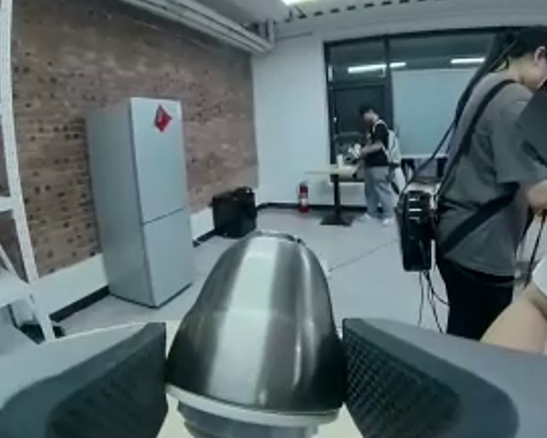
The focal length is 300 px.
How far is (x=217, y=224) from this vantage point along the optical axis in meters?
3.595

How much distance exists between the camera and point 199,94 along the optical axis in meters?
3.199

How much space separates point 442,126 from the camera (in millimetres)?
3929

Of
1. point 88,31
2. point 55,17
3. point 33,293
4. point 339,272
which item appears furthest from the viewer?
point 339,272

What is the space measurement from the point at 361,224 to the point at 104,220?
3023 mm

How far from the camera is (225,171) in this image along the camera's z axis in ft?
12.688

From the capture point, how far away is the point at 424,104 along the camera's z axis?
12.853ft

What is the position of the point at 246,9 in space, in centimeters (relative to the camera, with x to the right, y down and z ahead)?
(-31.3, -264.8, 330.7)

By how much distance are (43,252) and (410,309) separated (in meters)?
2.502

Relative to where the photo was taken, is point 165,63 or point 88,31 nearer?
point 88,31

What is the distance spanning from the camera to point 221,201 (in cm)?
350.4

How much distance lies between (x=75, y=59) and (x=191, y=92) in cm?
142.8

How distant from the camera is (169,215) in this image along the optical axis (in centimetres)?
208.9

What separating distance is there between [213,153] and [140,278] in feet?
6.504

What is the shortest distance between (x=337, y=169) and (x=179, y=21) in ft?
8.346

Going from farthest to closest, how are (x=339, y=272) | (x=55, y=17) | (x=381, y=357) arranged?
(x=339, y=272), (x=55, y=17), (x=381, y=357)

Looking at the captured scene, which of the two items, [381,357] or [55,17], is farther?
[55,17]

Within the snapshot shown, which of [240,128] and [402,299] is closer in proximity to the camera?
[402,299]

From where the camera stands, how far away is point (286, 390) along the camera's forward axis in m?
0.083

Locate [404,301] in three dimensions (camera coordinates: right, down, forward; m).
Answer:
(0.929, 0.595, 2.107)

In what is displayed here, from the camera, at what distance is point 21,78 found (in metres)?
1.431

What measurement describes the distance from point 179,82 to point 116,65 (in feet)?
2.728

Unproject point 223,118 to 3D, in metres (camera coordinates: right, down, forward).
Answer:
(-0.630, -1.284, 3.724)
